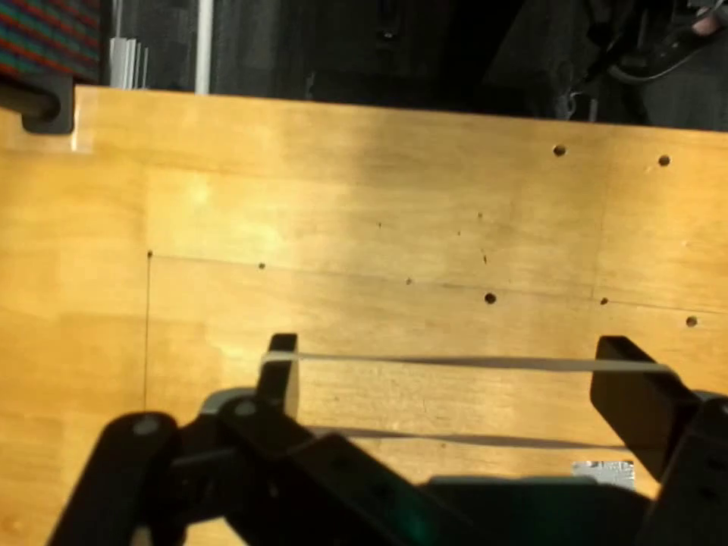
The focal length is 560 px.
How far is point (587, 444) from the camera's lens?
1.548ft

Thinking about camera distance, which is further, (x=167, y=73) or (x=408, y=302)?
(x=167, y=73)

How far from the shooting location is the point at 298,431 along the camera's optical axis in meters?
0.106

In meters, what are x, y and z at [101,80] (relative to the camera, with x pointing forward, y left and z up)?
(1.318, 0.630, 0.464)

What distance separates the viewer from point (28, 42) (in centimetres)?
105.7

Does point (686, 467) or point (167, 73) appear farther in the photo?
point (167, 73)

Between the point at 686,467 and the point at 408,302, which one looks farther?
the point at 408,302

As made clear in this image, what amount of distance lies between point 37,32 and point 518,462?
46.15 inches

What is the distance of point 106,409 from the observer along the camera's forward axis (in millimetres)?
520

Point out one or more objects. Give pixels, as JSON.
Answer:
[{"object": "pale rubber band", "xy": [446, 362]}]

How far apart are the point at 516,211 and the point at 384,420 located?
0.212m

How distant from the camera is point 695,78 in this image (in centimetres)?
122.0

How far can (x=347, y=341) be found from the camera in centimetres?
49.6

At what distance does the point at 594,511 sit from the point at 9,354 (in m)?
0.576

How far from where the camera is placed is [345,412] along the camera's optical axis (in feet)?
1.590

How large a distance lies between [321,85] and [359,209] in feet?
3.185

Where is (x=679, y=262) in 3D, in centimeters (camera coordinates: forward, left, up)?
(47.0, -26.0, 0.8)

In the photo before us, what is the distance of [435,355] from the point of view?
491 millimetres
